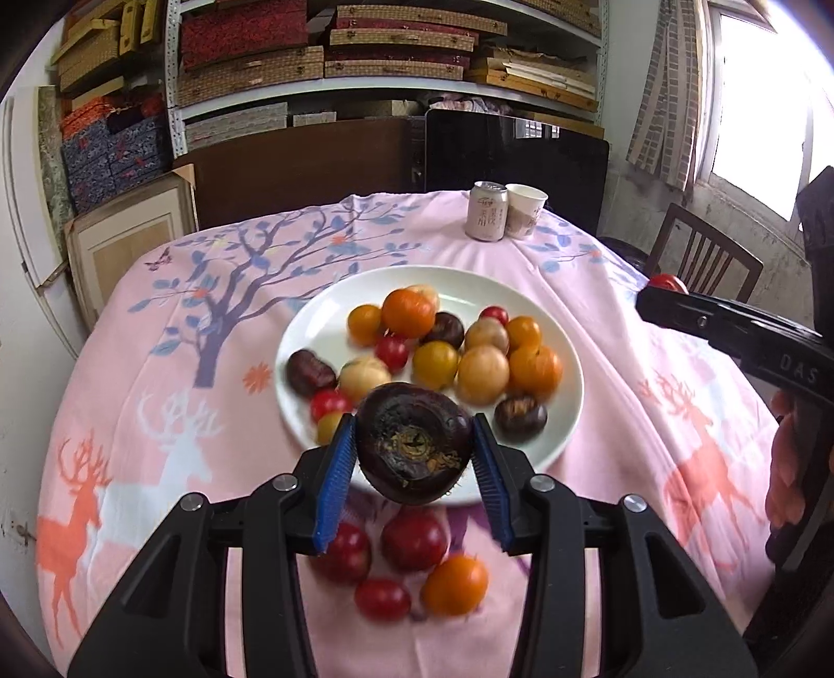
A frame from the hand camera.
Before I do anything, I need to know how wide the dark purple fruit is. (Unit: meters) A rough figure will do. Around 0.04 meters across.
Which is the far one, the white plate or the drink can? The drink can is the farther one.
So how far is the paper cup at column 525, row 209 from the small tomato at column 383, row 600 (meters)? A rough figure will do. Around 0.53 meters.
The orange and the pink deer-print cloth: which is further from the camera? The farther one is the pink deer-print cloth.
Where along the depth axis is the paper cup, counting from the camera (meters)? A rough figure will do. Its depth is about 0.47 meters.
